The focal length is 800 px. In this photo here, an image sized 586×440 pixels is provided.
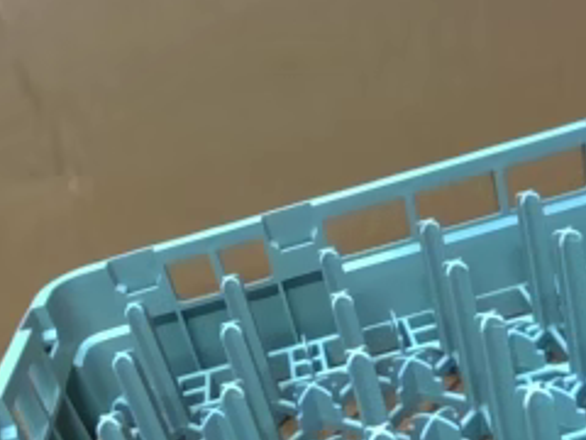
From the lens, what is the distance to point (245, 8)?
569 mm

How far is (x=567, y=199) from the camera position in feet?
1.503

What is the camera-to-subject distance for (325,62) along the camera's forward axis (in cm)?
58.4

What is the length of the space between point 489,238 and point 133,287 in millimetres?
209

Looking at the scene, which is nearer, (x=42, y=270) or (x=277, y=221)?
(x=277, y=221)

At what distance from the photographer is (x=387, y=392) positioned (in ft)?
1.353

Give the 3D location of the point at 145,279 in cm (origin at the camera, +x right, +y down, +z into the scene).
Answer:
(-8.8, 3.6, 46.6)

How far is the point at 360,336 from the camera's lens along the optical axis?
0.420 m

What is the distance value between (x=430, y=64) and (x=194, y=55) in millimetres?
170

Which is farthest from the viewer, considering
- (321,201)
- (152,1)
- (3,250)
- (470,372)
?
(3,250)

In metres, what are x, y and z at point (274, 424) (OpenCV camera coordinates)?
(-0.010, 0.107, 0.406)

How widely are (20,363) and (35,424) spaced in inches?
1.22

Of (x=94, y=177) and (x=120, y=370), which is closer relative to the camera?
(x=120, y=370)

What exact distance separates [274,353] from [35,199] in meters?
0.243

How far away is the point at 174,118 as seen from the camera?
1.933 ft

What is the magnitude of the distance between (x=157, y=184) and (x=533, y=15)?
0.297m

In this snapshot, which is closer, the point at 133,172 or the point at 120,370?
the point at 120,370

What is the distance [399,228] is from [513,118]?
0.470 feet

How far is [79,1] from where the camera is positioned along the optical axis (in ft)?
1.833

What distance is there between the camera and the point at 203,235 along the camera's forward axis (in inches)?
18.24

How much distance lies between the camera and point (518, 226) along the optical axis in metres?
0.453

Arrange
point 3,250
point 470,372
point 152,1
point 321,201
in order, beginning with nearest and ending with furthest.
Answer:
point 470,372, point 321,201, point 152,1, point 3,250

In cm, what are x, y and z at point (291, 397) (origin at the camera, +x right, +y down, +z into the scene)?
(-0.1, 10.1, 44.5)
